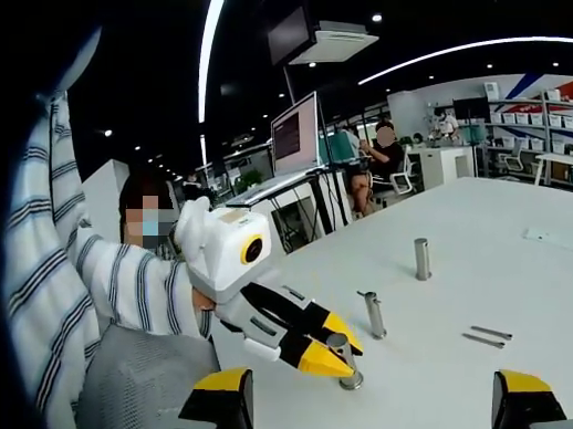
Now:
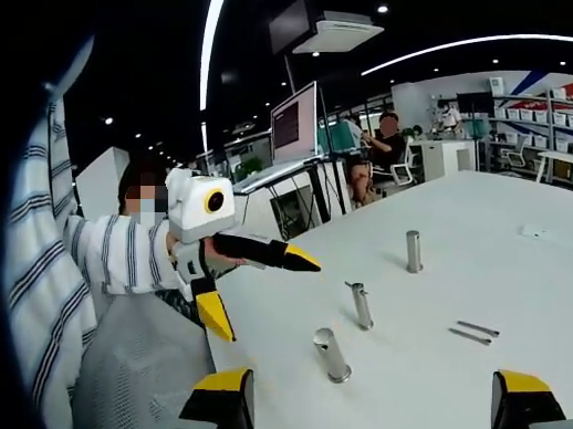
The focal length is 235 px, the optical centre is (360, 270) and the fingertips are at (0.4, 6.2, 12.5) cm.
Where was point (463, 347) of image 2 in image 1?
[475, 351]
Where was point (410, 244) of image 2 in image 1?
[419, 252]
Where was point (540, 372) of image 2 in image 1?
[541, 372]
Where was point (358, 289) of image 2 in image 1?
[372, 298]
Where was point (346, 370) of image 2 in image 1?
[358, 378]
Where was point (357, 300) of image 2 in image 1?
[371, 309]
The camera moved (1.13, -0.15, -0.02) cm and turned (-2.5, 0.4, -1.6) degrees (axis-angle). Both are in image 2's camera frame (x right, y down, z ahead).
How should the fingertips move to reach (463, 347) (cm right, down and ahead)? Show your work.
In image 1: (475, 351)
Lens distortion: too large to triangulate
Depth: about 22.8 cm
Right of the camera: about 11.2 cm
Down from the camera: about 8.3 cm
From the fingertips = (right, down, depth) - fingertips = (11.2, 8.3, 22.8) - (0.4, 6.2, 12.5) = (10.8, 2.1, 10.3) cm
Between the fingers? no
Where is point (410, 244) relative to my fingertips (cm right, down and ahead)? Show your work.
In image 1: (419, 252)
Lens distortion: small
Corrected for the turn = (419, 252) rotated by (2.5, -0.4, 1.6) degrees = (418, 243)
Disparity in x = 418 - 410 = 8 px, too small to triangulate
Depth: about 33.9 cm
Right of the camera: about 7.4 cm
Down from the camera: about -3.8 cm
From the fingertips = (right, down, depth) - fingertips = (7.4, -3.8, 33.9) - (0.4, 6.2, 12.5) = (7.0, -10.0, 21.4) cm
Between the fingers? no
